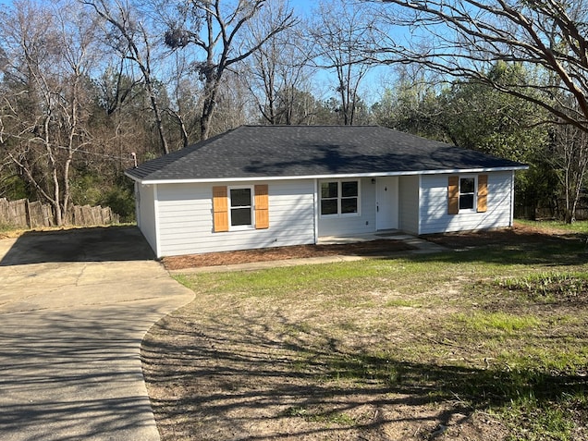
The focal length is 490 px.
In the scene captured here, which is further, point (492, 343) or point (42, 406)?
point (492, 343)

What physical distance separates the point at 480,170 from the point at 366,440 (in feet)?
48.6

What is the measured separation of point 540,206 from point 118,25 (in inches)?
1044

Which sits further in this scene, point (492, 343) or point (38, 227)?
point (38, 227)

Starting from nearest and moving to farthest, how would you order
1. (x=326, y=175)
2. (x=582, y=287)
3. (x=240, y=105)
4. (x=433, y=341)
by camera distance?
(x=433, y=341) → (x=582, y=287) → (x=326, y=175) → (x=240, y=105)

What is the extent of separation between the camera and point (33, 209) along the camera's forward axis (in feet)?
71.4

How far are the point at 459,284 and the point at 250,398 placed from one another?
6250 millimetres

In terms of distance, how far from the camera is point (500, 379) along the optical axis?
4.91 metres

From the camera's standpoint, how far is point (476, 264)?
11.9m

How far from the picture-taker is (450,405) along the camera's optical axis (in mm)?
4366

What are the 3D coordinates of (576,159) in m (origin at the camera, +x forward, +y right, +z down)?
(21.08, 12.09, -2.61)

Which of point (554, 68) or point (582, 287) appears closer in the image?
point (554, 68)

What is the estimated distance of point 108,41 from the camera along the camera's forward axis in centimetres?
3057

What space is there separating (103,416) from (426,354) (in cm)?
353

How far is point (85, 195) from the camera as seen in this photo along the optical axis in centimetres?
2844

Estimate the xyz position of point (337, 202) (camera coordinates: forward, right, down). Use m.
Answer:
(16.64, 1.48, -0.63)

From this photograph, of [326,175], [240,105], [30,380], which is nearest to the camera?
[30,380]

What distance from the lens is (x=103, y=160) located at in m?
28.7

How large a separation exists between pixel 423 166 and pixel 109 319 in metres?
11.8

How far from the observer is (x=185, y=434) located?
13.2ft

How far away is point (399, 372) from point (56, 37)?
86.6 ft

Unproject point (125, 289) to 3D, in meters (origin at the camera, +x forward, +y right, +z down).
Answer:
(10.20, -3.50, 1.44)

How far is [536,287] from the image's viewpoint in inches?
349
